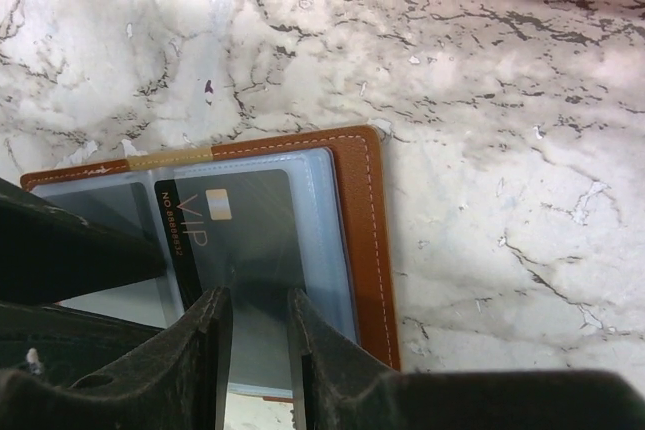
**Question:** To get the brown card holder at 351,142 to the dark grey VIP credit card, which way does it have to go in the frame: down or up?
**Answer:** down

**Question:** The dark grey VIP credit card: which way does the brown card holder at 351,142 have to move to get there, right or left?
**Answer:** left

